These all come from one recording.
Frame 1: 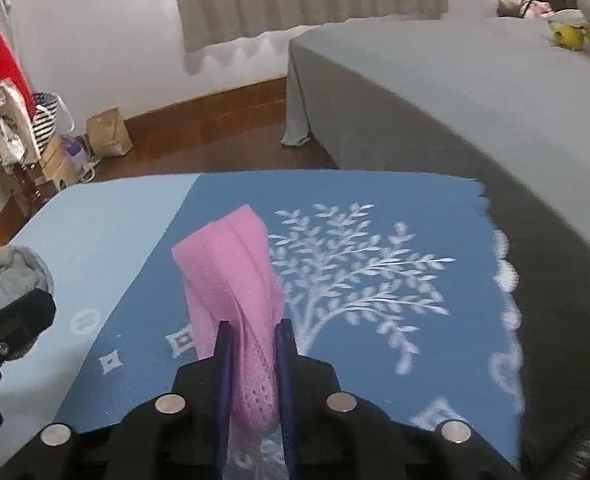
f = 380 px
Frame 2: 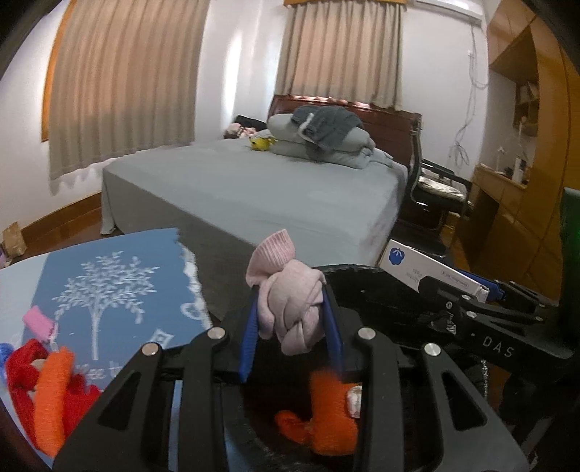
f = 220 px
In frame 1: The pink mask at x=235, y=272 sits 13.2 centimetres from the camera.
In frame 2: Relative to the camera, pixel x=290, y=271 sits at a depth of 10.9 centimetres.
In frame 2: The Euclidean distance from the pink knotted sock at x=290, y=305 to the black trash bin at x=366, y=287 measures 26.2 centimetres.
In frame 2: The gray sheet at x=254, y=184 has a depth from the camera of 82.8 centimetres.
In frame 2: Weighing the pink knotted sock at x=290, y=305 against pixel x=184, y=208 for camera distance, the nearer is the pink knotted sock at x=290, y=305.
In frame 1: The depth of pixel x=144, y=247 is 36.4 centimetres.
